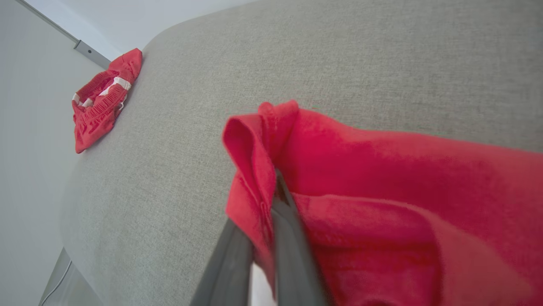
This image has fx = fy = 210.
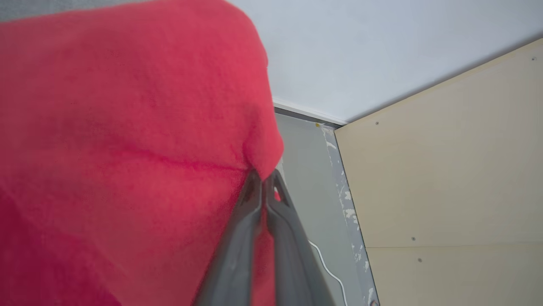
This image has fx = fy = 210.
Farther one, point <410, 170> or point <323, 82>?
Of point <410, 170> and point <323, 82>, the one farther from the camera is point <410, 170>.
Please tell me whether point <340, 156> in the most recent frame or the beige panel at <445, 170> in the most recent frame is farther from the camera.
Of point <340, 156> in the most recent frame and the beige panel at <445, 170> in the most recent frame, the one farther from the camera is point <340, 156> in the most recent frame.
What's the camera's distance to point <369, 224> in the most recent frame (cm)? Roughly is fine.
Point <369, 224> in the most recent frame has a depth from the camera of 96cm.
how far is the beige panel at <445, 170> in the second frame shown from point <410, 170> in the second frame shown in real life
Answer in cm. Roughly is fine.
The real-world distance between point <410, 170> in the second frame shown and the beige panel at <445, 170> in the second frame shown is approximately 12cm.
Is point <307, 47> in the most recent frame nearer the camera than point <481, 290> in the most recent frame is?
yes
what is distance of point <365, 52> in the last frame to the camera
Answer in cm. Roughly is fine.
Point <365, 52> in the last frame sits 57cm from the camera.
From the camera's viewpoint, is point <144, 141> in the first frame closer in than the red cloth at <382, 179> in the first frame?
no
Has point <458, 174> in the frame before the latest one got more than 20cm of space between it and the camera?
no
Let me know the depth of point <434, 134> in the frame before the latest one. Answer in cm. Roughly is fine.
The z-distance from the camera to point <434, 134> in the frame before the latest one is 12cm.
